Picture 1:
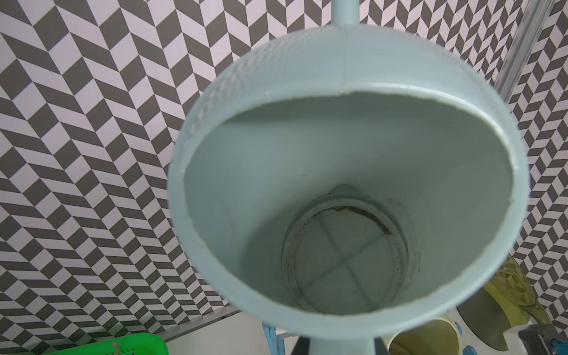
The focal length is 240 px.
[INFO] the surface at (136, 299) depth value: 52 cm
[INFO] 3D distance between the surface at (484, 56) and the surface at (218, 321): 82 cm
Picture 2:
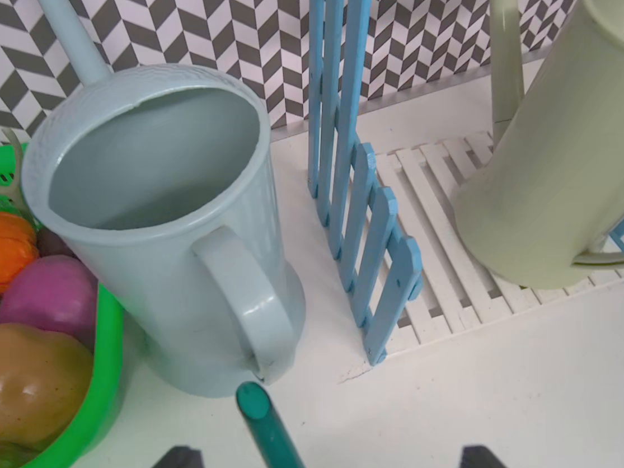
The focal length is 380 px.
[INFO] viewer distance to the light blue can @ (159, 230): 16 cm
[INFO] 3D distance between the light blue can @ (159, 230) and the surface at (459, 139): 43 cm
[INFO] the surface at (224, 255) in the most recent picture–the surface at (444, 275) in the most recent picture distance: 29 cm
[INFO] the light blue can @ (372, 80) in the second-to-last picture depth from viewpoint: 5 cm
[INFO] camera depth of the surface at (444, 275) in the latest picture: 39 cm
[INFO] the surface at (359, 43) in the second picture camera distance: 21 cm
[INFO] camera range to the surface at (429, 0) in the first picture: 39 cm
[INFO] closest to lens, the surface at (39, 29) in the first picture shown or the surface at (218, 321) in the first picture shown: the surface at (39, 29) in the first picture shown
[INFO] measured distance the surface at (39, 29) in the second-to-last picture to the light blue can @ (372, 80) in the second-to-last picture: 37 cm
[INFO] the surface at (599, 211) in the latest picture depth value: 30 cm
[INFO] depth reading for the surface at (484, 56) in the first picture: 50 cm
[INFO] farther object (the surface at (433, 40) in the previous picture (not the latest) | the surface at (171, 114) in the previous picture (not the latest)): the surface at (433, 40) in the previous picture (not the latest)
